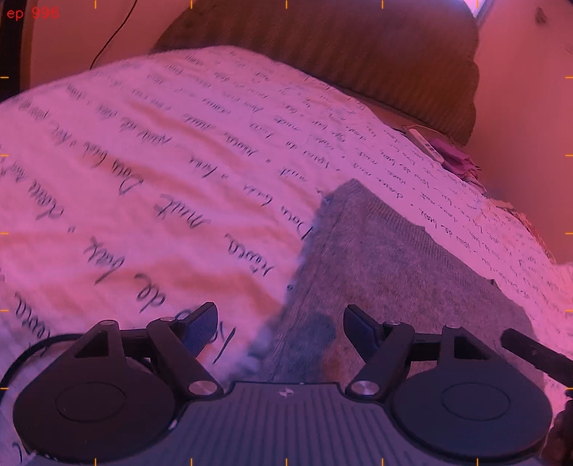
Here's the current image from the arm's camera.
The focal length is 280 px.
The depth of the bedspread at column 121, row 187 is 184 mm.
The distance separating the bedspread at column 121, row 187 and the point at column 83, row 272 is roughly 79 mm.
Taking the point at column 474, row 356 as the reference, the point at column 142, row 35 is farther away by 498 mm.
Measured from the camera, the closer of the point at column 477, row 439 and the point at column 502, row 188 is the point at column 477, row 439.
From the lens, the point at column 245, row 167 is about 265 mm away.
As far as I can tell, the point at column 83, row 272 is 131 mm from the camera.
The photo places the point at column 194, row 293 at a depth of 158 mm.
